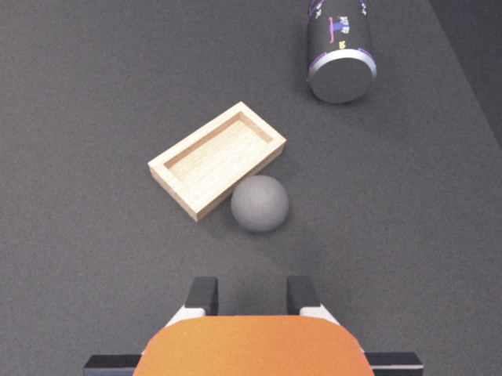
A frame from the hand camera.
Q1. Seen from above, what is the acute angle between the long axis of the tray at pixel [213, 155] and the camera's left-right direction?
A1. Roughly 46 degrees.

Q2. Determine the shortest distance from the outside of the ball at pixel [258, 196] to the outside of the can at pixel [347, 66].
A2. Roughly 124 mm.

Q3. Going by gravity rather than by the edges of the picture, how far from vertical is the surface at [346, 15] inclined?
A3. Roughly 82 degrees.

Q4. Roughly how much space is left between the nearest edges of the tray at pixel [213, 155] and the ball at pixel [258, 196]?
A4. Roughly 6 mm.

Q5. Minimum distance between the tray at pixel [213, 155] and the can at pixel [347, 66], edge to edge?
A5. Roughly 70 mm.

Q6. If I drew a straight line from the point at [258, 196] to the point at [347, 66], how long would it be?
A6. Roughly 162 mm.

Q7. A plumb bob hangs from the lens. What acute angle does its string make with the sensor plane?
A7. Roughly 61 degrees.

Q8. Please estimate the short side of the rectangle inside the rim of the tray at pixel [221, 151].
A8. Roughly 43 mm.

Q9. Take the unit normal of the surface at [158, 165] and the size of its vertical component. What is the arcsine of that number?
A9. Roughly 90 degrees.

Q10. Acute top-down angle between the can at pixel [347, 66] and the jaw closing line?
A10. Roughly 84 degrees.

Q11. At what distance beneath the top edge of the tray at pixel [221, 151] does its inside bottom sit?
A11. Roughly 13 mm.

